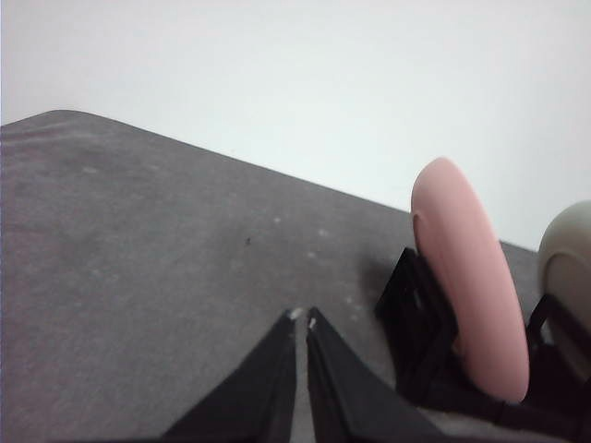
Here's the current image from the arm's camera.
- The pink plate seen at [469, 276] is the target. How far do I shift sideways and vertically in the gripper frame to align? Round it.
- right 11 centimeters, down 6 centimeters
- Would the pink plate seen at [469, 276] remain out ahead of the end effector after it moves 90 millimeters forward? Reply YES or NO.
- YES
